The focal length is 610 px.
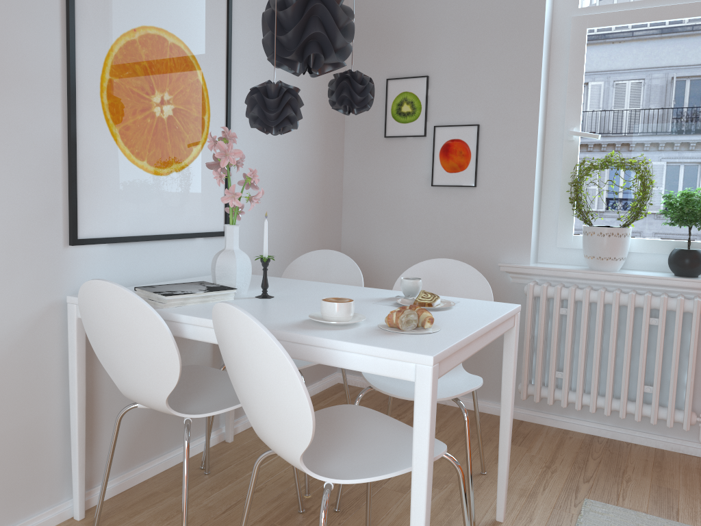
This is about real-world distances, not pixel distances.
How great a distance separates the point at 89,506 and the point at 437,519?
123cm

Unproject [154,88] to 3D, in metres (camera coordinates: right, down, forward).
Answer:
(-0.67, -0.63, 2.27)

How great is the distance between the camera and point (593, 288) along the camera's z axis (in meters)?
2.92

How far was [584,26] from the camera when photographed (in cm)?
301

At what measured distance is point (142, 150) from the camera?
224 cm

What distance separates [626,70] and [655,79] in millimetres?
137

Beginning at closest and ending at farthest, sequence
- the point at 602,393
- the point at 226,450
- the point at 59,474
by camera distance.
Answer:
1. the point at 59,474
2. the point at 226,450
3. the point at 602,393

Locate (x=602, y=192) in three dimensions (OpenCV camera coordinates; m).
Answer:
(1.31, -0.31, 2.94)

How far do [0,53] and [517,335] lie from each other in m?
1.84

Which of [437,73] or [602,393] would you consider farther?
[437,73]

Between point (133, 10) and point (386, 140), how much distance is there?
163 cm

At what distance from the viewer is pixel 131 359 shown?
177cm

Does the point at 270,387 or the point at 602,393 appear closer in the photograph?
the point at 270,387

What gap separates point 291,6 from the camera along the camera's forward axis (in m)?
1.80

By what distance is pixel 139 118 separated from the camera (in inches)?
87.3

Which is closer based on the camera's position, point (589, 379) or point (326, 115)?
point (589, 379)

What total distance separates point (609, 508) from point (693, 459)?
76 cm

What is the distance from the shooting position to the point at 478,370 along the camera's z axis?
324 cm

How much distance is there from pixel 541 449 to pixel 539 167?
1.38m

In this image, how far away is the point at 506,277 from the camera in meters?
3.13

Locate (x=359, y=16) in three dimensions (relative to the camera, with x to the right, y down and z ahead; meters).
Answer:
(0.15, -1.36, 3.45)

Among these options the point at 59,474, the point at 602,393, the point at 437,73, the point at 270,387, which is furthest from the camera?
the point at 437,73

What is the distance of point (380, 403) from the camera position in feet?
10.9
